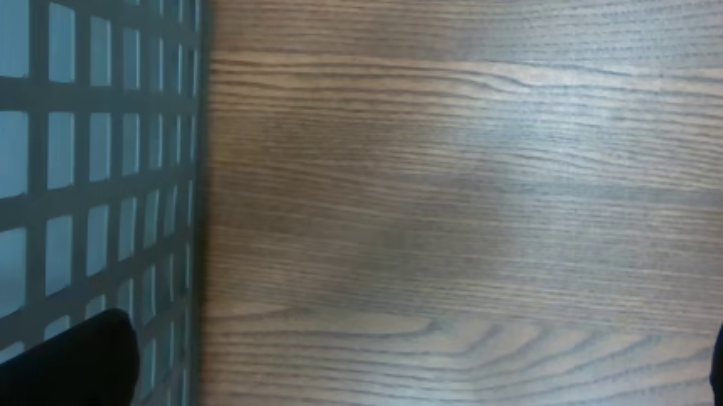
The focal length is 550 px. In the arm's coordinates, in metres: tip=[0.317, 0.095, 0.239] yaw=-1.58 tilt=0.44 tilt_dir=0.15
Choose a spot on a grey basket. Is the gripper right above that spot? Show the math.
Grey basket: pixel (39, 19)
Spot straight below the gripper: (444, 194)
Error right in the image ≈ -0.139 m
Error up in the image ≈ 0.077 m
Image right, in the arm's axes = (cos(yaw), sin(yaw)) = (cos(-1.58), sin(-1.58)) = (-0.009, -1.000)
Image up, in the arm's axes = (-sin(yaw), cos(yaw)) = (1.000, -0.009)
Move = error right × image right + error up × image up = -0.139 × (-0.009, -1.000) + 0.077 × (1.000, -0.009) = (0.078, 0.138) m
Target = tip + move = (0.317, 0.095) + (0.078, 0.138) = (0.395, 0.233) m
Distance to move = √(0.078² + 0.138²) = 0.159 m
Lined up (within 0.02 m)? 0.159 ≥ 0.02, so no
